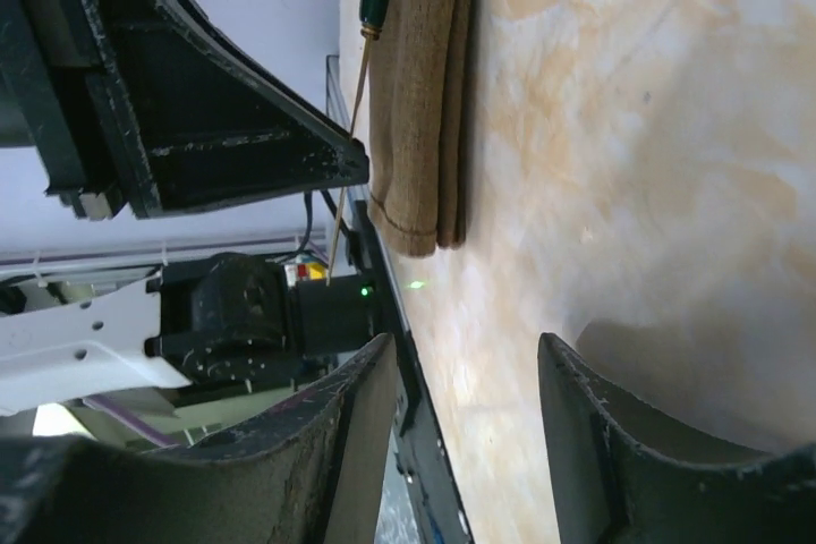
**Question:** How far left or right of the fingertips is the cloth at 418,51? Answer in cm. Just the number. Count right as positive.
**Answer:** -1.8

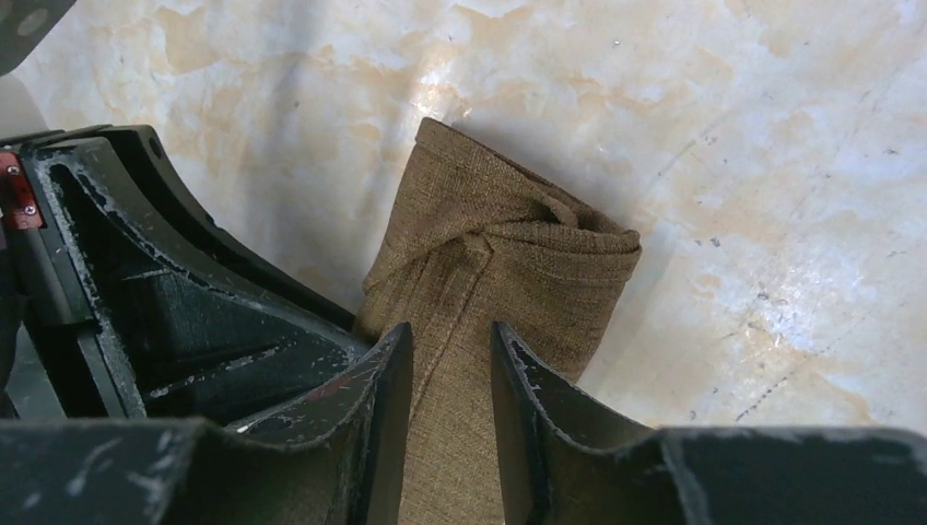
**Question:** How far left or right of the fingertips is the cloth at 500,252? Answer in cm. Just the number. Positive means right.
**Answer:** 1.6

